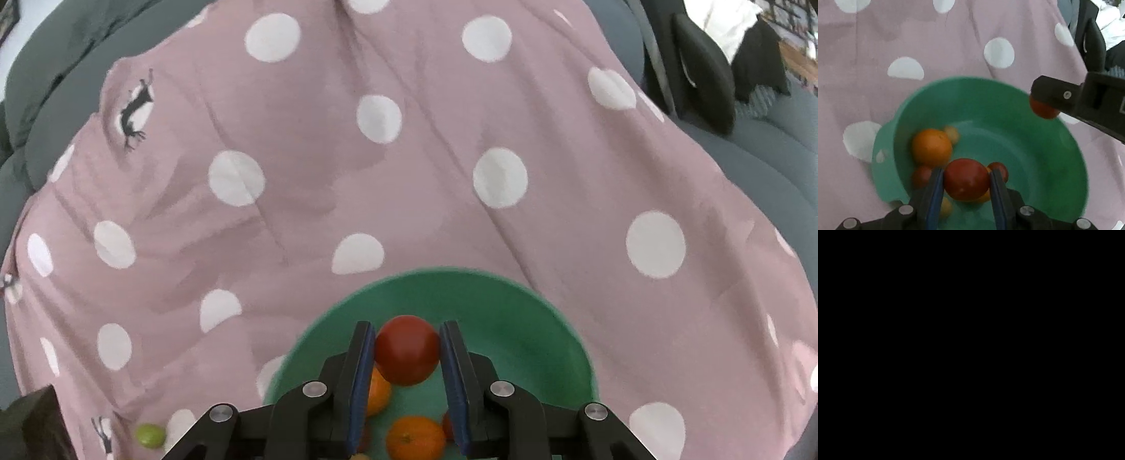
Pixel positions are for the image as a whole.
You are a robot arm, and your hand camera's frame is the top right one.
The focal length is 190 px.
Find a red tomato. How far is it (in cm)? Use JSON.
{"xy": [967, 183], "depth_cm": 10.9}
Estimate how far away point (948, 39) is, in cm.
35.6
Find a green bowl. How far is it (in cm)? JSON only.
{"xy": [1054, 160], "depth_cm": 22.4}
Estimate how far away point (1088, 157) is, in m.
0.325
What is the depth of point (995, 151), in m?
0.254
